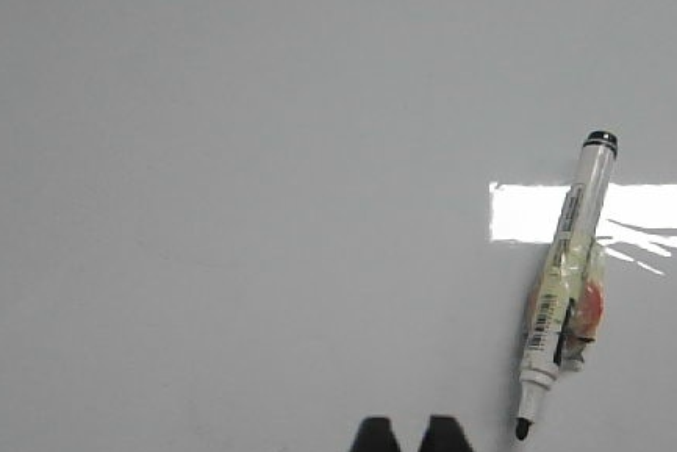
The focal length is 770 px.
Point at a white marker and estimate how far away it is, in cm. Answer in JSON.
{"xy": [563, 272], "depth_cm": 30.9}
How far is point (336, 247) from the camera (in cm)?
34.4
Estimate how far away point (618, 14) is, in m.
0.396
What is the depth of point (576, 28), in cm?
39.3
